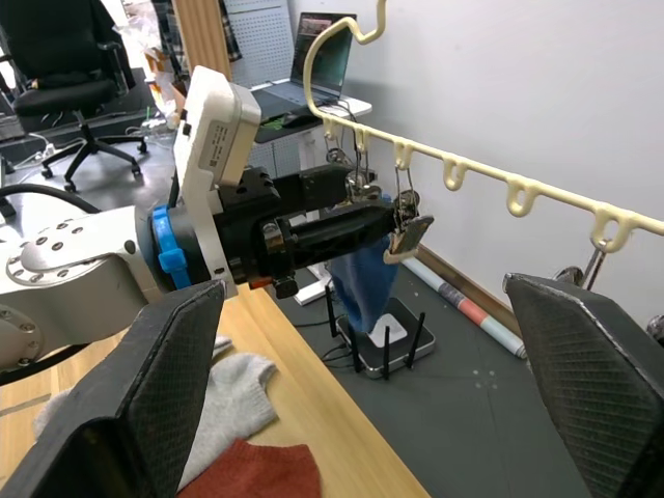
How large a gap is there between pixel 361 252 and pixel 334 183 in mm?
48

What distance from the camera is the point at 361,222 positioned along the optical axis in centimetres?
22.2

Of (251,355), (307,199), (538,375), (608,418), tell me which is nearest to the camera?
(608,418)

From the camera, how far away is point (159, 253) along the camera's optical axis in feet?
0.683

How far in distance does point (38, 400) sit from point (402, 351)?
87.2cm

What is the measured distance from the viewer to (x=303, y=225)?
0.219 meters

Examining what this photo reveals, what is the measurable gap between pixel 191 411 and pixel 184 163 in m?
0.135

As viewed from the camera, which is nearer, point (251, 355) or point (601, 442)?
point (601, 442)

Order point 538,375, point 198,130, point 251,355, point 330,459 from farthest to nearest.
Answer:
point 251,355 → point 330,459 → point 198,130 → point 538,375

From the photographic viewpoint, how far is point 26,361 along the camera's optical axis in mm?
206

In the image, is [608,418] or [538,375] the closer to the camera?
[608,418]

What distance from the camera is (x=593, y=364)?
0.071m

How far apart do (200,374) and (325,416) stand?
305 mm

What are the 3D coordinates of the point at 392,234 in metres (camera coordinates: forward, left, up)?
(0.234, -0.034, 0.006)

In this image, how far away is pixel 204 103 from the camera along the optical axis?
6.59 inches

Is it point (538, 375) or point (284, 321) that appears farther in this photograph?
point (284, 321)

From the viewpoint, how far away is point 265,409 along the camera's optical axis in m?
0.365

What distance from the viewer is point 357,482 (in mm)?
312

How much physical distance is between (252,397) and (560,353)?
1.114 ft

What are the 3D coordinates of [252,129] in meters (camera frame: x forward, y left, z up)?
(0.181, 0.036, 0.052)

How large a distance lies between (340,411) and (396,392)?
74.2 centimetres

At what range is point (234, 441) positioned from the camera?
343 mm

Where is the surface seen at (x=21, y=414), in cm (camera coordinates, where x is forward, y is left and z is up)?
(39.7, 31.1, -17.0)
